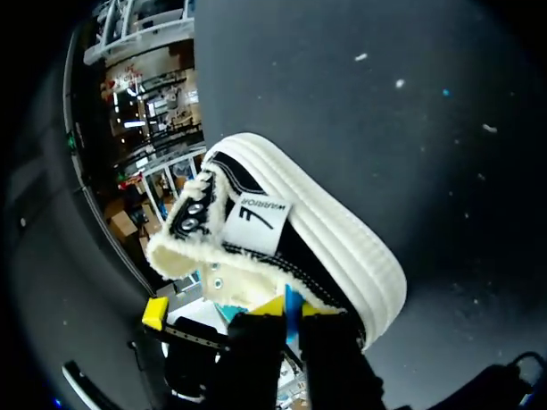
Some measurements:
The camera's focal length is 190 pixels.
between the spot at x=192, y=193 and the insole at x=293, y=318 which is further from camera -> the spot at x=192, y=193
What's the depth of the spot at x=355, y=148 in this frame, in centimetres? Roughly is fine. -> roughly 9 centimetres
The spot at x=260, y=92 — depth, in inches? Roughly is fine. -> roughly 6 inches
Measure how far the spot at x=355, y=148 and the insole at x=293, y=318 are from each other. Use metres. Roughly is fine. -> roughly 0.09 metres
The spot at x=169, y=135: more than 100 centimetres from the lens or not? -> yes
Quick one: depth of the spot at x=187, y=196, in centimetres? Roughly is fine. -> roughly 14 centimetres
